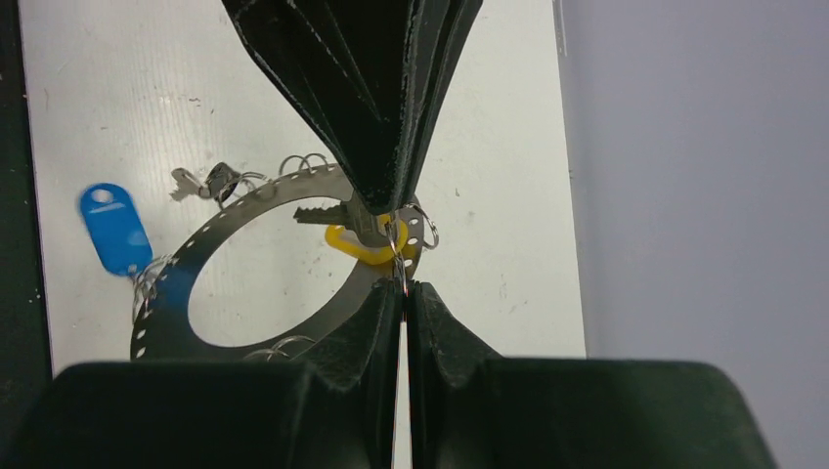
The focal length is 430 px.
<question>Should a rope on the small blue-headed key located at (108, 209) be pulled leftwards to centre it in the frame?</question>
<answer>no</answer>
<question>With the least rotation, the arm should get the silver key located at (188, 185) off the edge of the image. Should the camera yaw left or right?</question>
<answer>right</answer>
